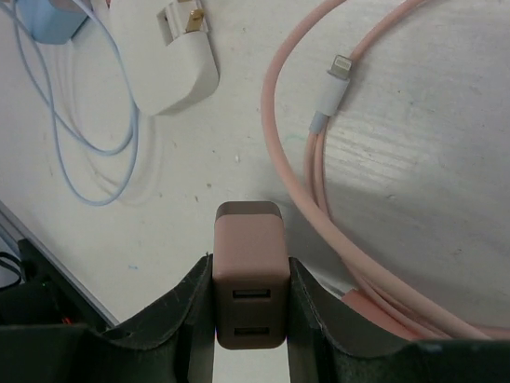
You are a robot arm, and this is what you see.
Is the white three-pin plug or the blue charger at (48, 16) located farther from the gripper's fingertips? The blue charger.
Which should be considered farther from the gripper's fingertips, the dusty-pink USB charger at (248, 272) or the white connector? The white connector.
